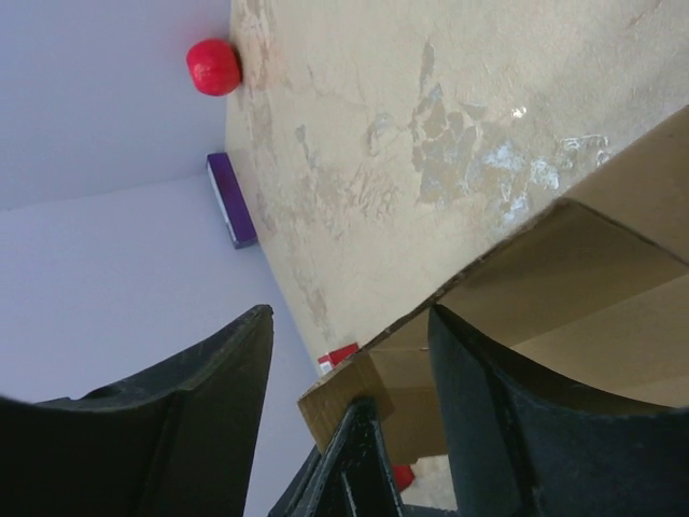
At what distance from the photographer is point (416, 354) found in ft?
0.746

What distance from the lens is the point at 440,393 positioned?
13.0 centimetres

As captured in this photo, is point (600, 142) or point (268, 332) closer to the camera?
point (268, 332)

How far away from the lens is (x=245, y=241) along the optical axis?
2.684 ft

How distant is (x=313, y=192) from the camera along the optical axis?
52.8cm

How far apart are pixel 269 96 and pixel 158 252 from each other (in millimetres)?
402

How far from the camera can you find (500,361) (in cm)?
9.3

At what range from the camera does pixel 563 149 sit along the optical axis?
0.227 metres

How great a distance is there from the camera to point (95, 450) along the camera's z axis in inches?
2.00

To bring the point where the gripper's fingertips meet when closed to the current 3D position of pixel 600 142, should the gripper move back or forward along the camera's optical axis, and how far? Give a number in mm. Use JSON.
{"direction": "forward", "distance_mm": 60}

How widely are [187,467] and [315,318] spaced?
0.589 metres

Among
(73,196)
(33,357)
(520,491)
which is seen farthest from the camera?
(73,196)

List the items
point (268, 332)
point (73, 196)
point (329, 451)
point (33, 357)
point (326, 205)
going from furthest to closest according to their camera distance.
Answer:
point (73, 196) > point (33, 357) > point (326, 205) > point (329, 451) > point (268, 332)

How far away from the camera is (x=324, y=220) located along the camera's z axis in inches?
20.73

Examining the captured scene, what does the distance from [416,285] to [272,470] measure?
18.90 inches

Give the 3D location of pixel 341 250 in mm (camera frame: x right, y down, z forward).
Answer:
(-13, -17, 507)

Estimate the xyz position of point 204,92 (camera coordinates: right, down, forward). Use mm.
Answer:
(-219, -254, 619)

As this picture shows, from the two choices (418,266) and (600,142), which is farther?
(418,266)

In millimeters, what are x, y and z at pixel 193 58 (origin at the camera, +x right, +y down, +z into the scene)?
(-225, -291, 591)

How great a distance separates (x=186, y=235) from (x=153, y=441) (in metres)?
0.825

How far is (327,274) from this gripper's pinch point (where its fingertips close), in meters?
0.419

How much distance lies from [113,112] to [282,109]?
32.2cm

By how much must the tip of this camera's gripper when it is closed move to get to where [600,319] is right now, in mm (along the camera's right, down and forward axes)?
(132, 11, 72)

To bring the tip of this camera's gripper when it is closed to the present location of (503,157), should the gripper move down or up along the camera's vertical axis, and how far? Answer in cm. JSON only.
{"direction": "up", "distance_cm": 8.5}

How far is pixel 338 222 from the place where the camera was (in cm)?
49.3

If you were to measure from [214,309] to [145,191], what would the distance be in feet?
0.933
